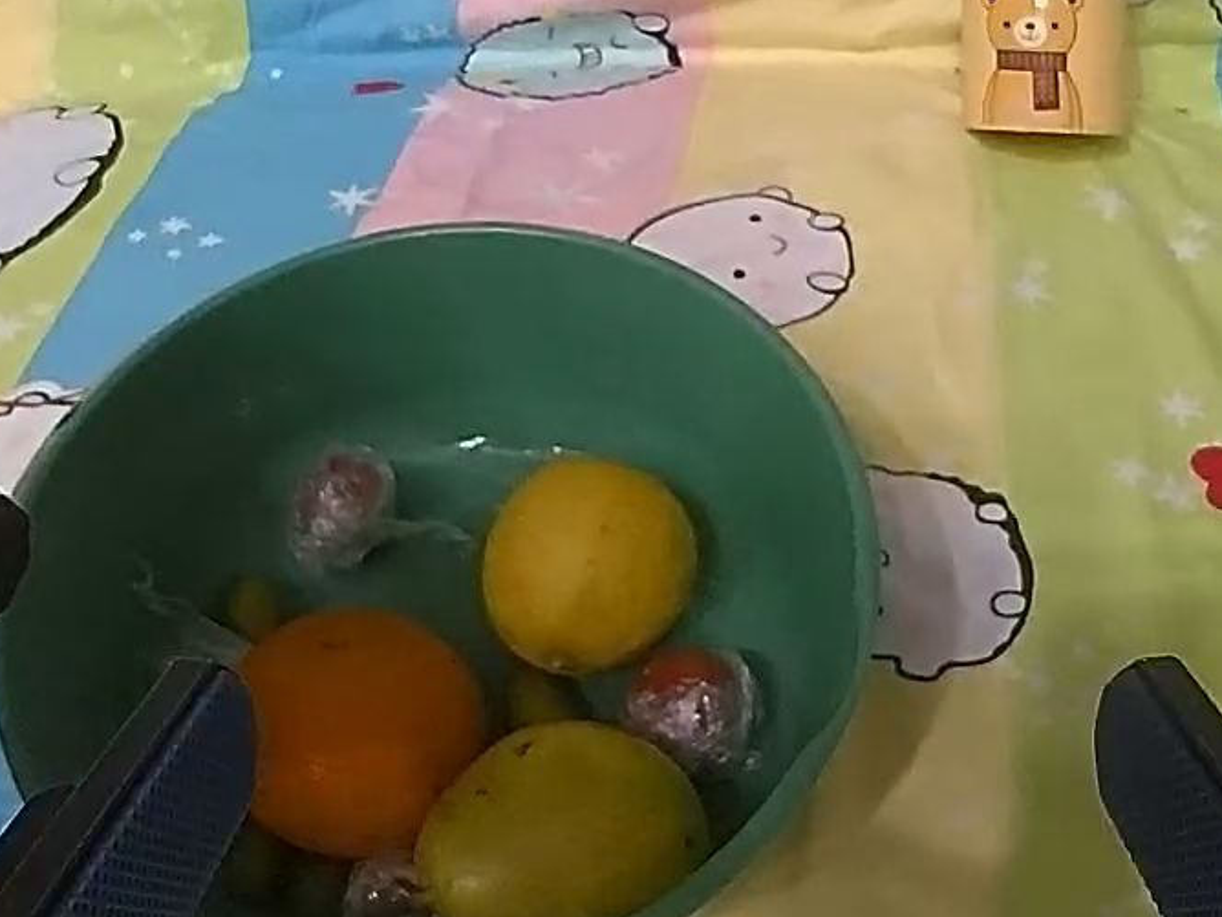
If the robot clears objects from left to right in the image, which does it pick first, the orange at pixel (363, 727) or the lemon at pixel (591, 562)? The orange
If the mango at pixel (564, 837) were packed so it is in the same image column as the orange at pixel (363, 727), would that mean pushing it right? No
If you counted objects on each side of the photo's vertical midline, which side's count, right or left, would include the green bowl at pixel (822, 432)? Right
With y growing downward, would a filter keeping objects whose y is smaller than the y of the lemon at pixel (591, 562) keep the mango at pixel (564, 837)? No
